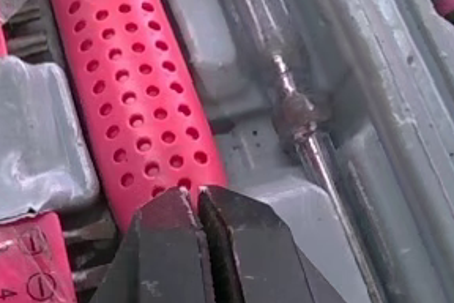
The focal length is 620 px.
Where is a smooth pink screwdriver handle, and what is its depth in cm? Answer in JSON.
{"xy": [148, 130], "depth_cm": 10.9}
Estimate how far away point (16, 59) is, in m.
0.11
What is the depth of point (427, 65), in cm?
10.9
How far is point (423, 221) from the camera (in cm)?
9.8
